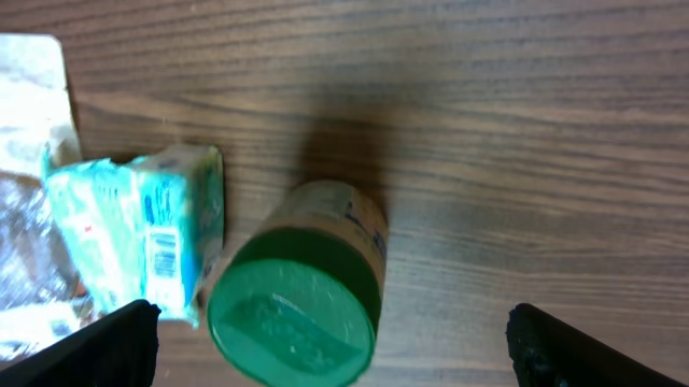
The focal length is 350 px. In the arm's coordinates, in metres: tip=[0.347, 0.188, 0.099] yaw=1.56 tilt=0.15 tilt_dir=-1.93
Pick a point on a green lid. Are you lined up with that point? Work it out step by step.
Green lid: at (295, 297)
Going straight down, the gripper lands at: (359, 229)
Error right in the image: about -0.019 m
Error up in the image: about -0.013 m
Image right, in the arm's axes = (cos(yaw), sin(yaw)) = (cos(1.56), sin(1.56)) = (0.011, 1.000)
Image up, in the arm's axes = (-sin(yaw), cos(yaw)) = (-1.000, 0.011)
Move = error right * image right + error up * image up = -0.019 * (0.011, 1.000) + (-0.013) * (-1.000, 0.011) = (0.013, -0.019) m
Target = tip + move = (0.347, 0.188) + (0.013, -0.019) = (0.360, 0.169) m
Distance to move = sqrt(0.013^2 + (-0.019)^2) = 0.023 m
Lined up (within 0.02 m)? 0.023 >= 0.02, so no
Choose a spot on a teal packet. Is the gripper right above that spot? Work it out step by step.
Teal packet: at (140, 209)
Going straight down, the gripper lands at: (359, 229)
Error right in the image: about -0.102 m
Error up in the image: about 0.000 m
Image right, in the arm's axes = (cos(yaw), sin(yaw)) = (cos(1.56), sin(1.56)) = (0.011, 1.000)
Image up, in the arm's axes = (-sin(yaw), cos(yaw)) = (-1.000, 0.011)
Move = error right * image right + error up * image up = -0.102 * (0.011, 1.000) + 0.000 * (-1.000, 0.011) = (-0.001, -0.102) m
Target = tip + move = (0.347, 0.188) + (-0.001, -0.102) = (0.346, 0.086) m
Distance to move = sqrt((-0.001)^2 + (-0.102)^2) = 0.102 m
Lined up (within 0.02 m)? 0.102 >= 0.02, so no
